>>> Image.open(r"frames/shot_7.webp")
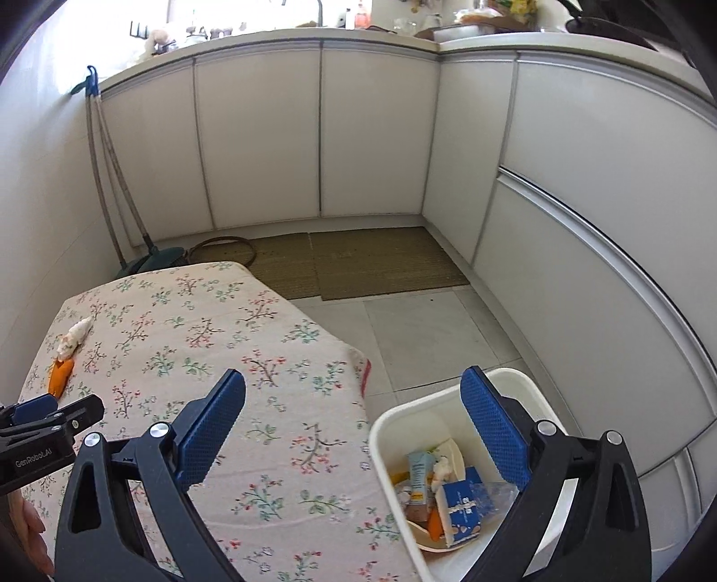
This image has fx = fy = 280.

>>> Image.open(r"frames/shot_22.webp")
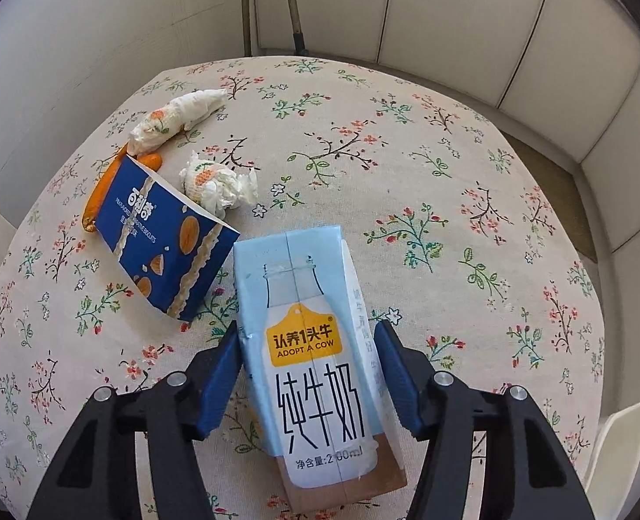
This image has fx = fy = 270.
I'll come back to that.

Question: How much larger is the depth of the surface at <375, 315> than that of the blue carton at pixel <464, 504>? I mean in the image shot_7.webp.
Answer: 45.2 cm.

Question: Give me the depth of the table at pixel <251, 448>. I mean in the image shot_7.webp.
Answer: 22.9 cm.

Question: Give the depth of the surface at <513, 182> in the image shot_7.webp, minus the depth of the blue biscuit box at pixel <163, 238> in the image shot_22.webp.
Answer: 41.5 cm.

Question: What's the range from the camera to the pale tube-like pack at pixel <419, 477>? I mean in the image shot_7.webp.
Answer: 34.9 cm.

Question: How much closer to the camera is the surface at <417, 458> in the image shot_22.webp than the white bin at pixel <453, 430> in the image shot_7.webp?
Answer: 25.9 cm.

